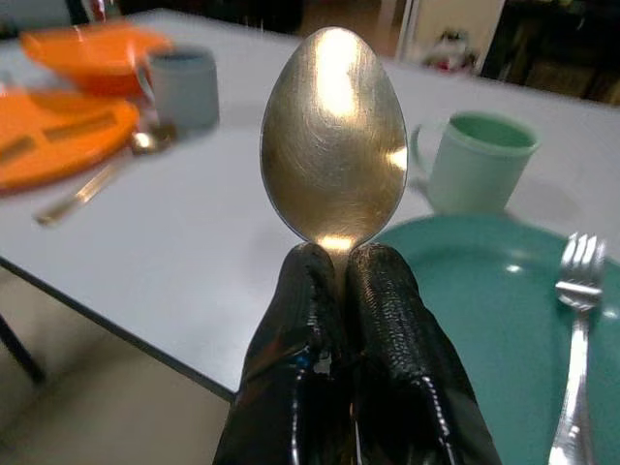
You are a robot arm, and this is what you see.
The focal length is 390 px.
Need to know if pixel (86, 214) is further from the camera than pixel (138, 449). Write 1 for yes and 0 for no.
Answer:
0
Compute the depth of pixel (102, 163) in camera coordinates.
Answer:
Approx. 0.409 m
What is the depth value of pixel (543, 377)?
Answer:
Approx. 0.240 m
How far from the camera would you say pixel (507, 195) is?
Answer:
Approx. 0.343 m
